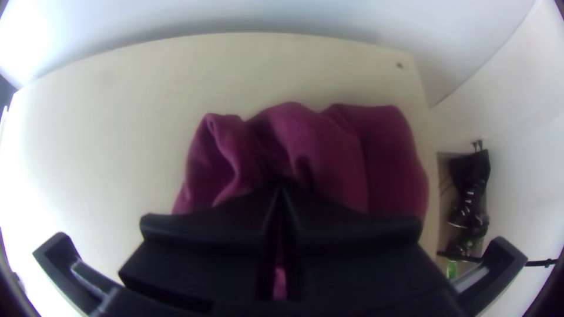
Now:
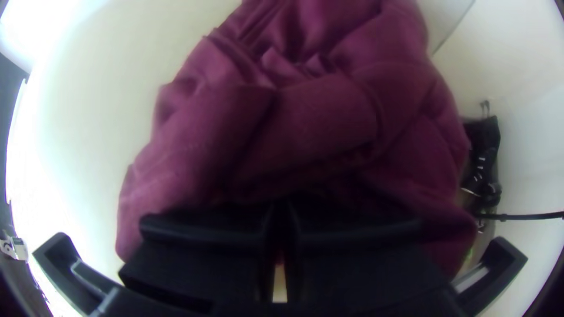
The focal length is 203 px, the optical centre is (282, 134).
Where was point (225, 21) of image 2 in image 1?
hidden
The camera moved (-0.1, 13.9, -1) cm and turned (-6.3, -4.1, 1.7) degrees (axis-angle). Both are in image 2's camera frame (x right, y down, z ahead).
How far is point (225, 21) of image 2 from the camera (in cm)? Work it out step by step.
In image 1: hidden, so can't triangulate
Depth by eye ~ 11.3 cm
